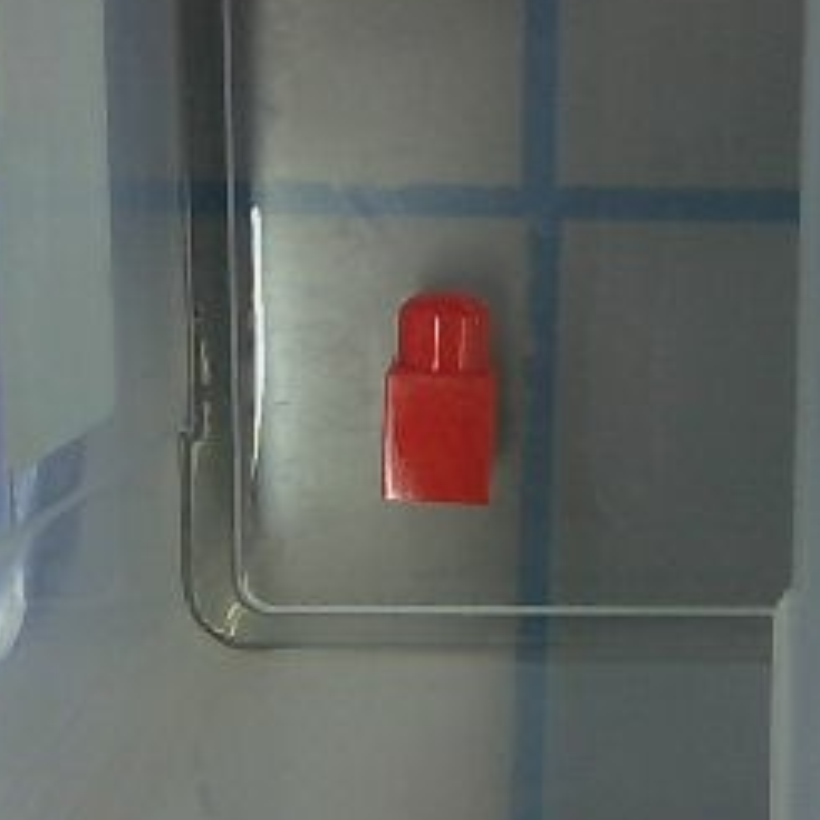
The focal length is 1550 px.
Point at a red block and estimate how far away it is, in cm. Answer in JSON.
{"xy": [443, 399], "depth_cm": 43.0}
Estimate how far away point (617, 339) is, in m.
0.464
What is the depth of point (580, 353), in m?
0.465
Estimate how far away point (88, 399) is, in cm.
38.3
